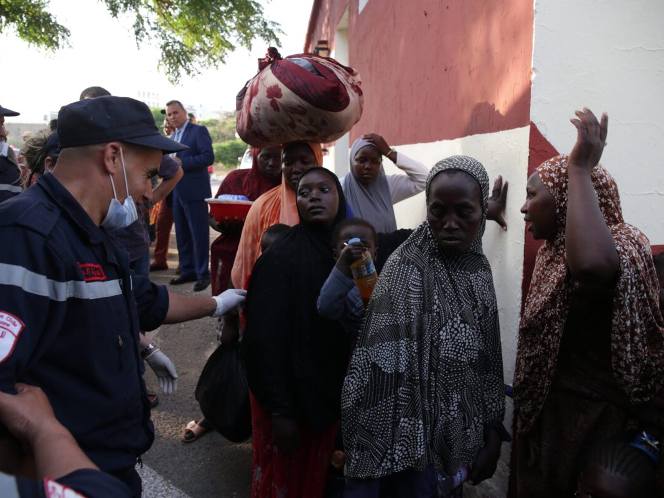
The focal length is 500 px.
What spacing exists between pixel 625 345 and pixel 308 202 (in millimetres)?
1498

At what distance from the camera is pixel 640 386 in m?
1.83

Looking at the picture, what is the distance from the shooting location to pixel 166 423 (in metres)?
3.86

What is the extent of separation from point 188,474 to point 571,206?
9.36 feet

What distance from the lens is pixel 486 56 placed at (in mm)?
2843

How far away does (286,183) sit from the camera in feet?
10.3

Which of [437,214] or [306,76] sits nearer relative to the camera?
[437,214]

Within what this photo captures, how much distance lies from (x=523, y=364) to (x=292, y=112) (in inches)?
67.3

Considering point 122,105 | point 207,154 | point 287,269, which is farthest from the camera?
point 207,154

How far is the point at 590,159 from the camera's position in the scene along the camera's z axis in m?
1.80

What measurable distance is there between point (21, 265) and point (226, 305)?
127 centimetres

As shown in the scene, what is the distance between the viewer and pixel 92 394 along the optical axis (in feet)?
4.69

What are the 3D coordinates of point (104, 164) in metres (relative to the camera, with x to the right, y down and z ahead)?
(-0.73, -0.27, 1.59)

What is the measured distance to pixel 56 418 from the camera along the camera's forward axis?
1343mm

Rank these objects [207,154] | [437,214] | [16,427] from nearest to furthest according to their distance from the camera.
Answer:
[16,427], [437,214], [207,154]

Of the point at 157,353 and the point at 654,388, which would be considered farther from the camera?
the point at 157,353

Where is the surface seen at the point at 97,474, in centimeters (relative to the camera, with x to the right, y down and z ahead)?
(-49, 47, 105)

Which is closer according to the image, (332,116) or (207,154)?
(332,116)

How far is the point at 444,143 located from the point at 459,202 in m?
1.80

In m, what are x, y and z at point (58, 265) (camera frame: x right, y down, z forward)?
(-0.74, 0.04, 1.35)

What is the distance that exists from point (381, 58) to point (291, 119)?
3421 millimetres

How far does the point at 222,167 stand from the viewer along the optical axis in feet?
122

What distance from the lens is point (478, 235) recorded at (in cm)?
203
